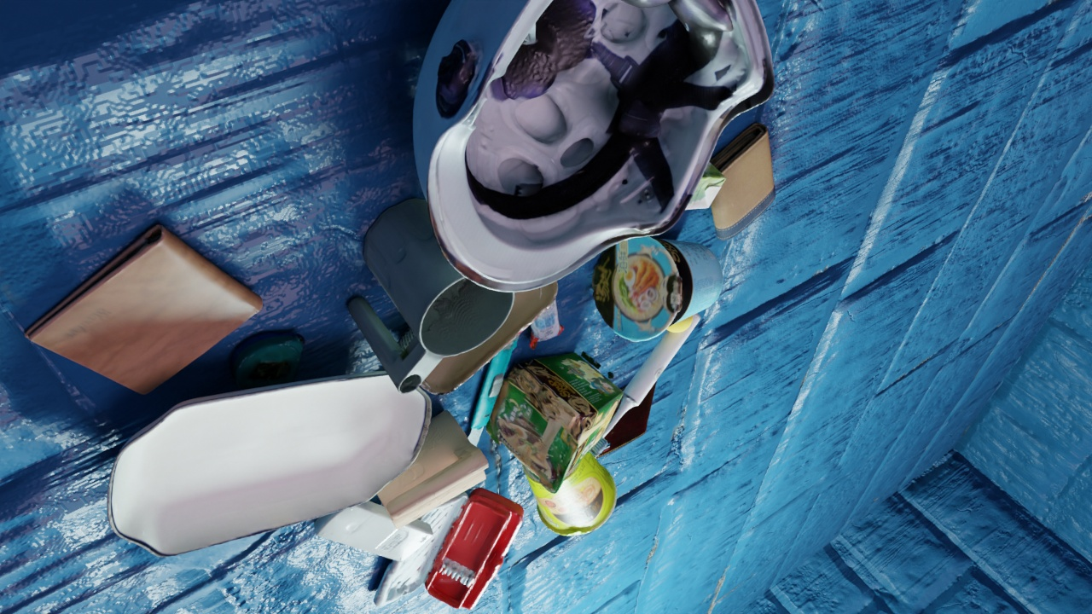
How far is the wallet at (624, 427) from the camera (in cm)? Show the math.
Opposite edges: (654, 391), (594, 452)
Real size ≈ 12.0 cm
Size in pixels = √((654 − 594)² + (452 − 391)²) = 86 px
Focal length ≈ 780 px
Distance from the camera = focal length × real size / size in pixels = 780 × 12.0 / 86 = 108.8 cm
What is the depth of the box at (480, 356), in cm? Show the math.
Opposite edges: (430, 393), (552, 283)
Real size ≈ 14.7 cm
Size in pixels = √((552 − 430)² + (393 − 283)²) = 164 px
Distance from the camera = focal length × real size / size in pixels = 780 × 14.7 / 164 = 69.9 cm
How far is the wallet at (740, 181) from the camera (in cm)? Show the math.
Opposite edges: (760, 123), (720, 238)
Real size ≈ 13.4 cm
Size in pixels = √((760 − 720)² + (238 − 123)²) = 122 px
Distance from the camera = focal length × real size / size in pixels = 780 × 13.4 / 122 = 85.7 cm
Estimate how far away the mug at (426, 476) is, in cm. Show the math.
Opposite edges: (383, 506), (480, 449)
Real size ≈ 11.4 cm
Size in pixels = √((480 − 383)² + (506 − 449)²) = 113 px
Distance from the camera = focal length × real size / size in pixels = 780 × 11.4 / 113 = 78.7 cm
